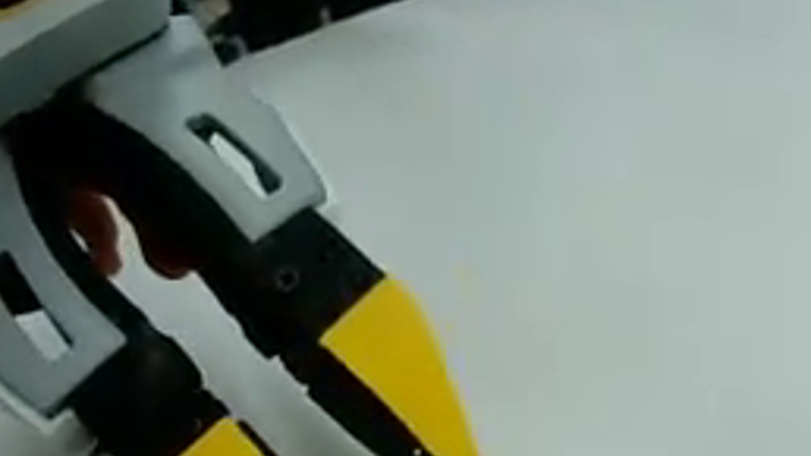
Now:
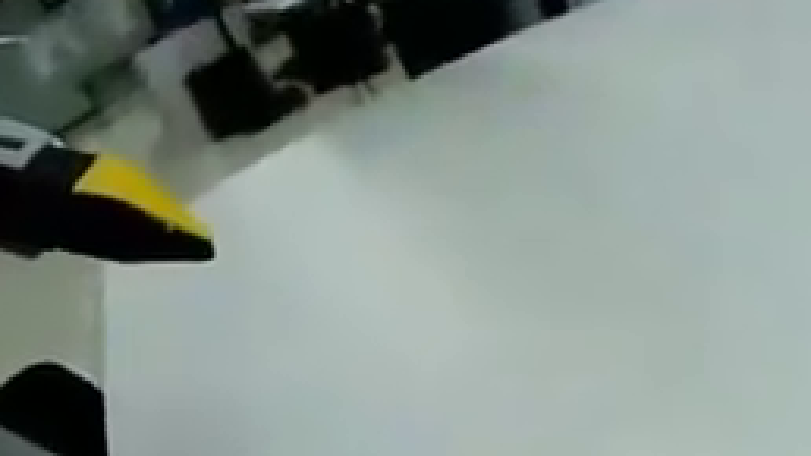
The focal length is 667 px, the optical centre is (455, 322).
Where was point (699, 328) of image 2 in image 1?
[454, 247]
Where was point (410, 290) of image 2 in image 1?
hidden
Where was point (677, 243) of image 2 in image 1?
[463, 180]
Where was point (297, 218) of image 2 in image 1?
hidden
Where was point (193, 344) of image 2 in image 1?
hidden
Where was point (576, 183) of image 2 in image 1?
[399, 129]
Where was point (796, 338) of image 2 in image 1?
[537, 259]
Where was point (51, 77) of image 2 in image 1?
out of view
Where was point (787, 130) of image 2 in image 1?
[606, 92]
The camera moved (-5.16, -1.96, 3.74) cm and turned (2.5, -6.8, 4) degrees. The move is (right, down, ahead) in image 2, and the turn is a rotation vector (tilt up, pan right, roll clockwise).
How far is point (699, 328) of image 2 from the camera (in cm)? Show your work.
In image 1: (454, 247)
Lens distortion: too large to triangulate
Depth by eye ≈ 20.4 cm
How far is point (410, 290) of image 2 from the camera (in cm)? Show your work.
In image 1: hidden, so can't triangulate
Depth by eye ≈ 27.4 cm
